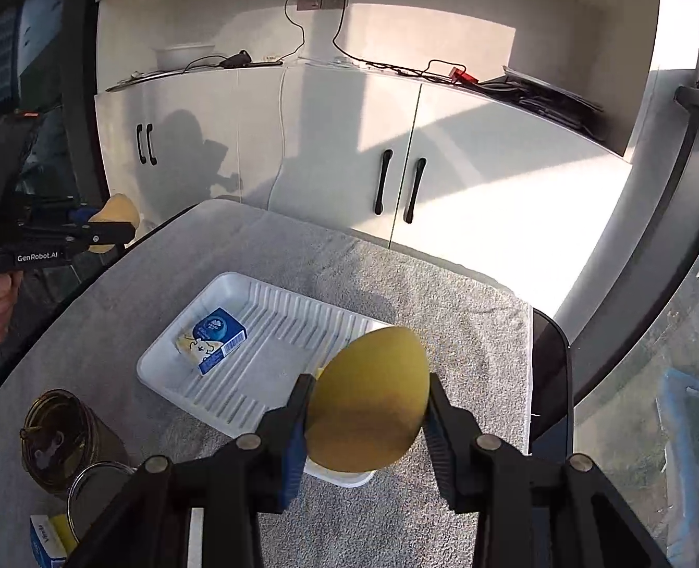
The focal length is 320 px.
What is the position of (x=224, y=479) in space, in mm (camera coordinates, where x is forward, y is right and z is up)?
(59, -29, -44)

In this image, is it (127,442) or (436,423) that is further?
(127,442)

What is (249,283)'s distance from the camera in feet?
1.368

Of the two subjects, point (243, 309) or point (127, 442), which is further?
point (243, 309)

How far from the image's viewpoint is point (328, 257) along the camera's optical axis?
1.708ft

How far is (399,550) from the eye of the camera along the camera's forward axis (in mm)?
206

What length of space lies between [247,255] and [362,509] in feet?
1.342

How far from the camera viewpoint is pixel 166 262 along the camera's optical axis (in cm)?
47.7

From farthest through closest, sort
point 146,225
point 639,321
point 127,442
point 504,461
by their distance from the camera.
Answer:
point 146,225, point 639,321, point 127,442, point 504,461

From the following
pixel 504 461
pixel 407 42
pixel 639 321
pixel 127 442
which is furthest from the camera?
pixel 407 42

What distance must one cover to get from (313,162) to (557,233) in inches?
19.07

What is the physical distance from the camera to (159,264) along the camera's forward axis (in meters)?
0.471

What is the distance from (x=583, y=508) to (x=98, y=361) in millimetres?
472

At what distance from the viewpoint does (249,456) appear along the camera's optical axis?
0.068 metres

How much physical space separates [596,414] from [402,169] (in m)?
0.736

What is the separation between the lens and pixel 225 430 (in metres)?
0.258

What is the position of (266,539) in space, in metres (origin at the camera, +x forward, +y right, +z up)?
(0.206, -0.077, -0.220)

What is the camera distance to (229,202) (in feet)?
2.125

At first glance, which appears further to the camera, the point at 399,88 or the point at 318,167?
the point at 318,167

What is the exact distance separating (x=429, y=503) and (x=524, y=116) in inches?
21.28

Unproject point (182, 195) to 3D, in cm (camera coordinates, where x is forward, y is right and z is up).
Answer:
(81.8, -48.7, 26.1)

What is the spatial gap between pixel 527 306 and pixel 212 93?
787mm

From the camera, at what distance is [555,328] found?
1.483ft
